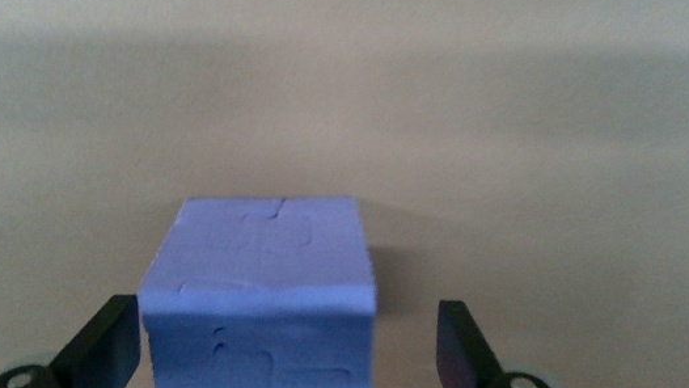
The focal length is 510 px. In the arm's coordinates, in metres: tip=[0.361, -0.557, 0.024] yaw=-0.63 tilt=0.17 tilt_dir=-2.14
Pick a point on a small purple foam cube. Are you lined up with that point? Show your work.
Small purple foam cube: pixel (260, 324)
Spot straight below the gripper: (289, 324)
Error right in the picture ~ -0.005 m
Error up in the picture ~ 0.024 m
Picture right, in the arm's axes = (cos(yaw), sin(yaw)) = (cos(-0.63), sin(-0.63)) = (0.808, -0.589)
Picture up, in the arm's axes = (-sin(yaw), cos(yaw)) = (0.589, 0.808)
Move = error right * picture right + error up * picture up = -0.005 * (0.808, -0.589) + 0.024 * (0.589, 0.808) = (0.010, 0.022) m
Target = tip + move = (0.361, -0.557) + (0.010, 0.022) = (0.371, -0.535) m
Length of the move = sqrt(0.010**2 + 0.022**2) = 0.024 m
Lined up (within 0.02 m)? 0.024 >= 0.02, so no
